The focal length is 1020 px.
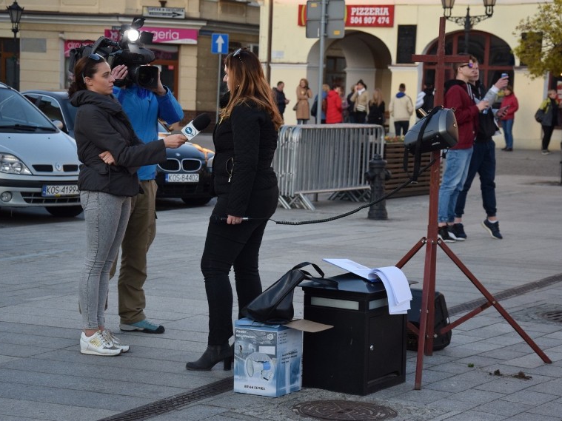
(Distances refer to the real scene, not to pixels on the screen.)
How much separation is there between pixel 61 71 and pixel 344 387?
35577 mm

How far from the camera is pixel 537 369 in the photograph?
6.02 metres

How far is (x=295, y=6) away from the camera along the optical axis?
37624 mm

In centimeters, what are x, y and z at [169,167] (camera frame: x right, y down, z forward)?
(-159, -61, 1457)

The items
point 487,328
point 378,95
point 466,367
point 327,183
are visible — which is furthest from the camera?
point 378,95

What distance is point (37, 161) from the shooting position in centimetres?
1267

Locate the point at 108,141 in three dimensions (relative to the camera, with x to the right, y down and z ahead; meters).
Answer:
(-0.99, -0.40, 5.88)

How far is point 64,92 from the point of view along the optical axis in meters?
15.7

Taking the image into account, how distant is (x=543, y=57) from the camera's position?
21303 mm

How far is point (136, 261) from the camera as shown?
6658mm

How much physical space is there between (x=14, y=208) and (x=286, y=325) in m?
9.06

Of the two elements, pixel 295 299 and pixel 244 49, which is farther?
pixel 295 299

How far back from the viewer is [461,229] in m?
11.8

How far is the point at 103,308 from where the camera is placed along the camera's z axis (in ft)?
20.6

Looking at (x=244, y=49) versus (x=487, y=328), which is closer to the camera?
(x=244, y=49)

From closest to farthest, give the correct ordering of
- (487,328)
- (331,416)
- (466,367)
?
(331,416), (466,367), (487,328)

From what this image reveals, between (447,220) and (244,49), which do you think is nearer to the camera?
(244,49)

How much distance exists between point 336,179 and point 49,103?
447 cm

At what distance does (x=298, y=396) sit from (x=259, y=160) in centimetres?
134

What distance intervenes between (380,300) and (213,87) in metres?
33.3

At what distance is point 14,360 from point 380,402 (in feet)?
7.10

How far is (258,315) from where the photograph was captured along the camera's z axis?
5.38 m

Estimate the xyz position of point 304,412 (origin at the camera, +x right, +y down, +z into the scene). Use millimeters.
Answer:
(118, 1005, 5078)
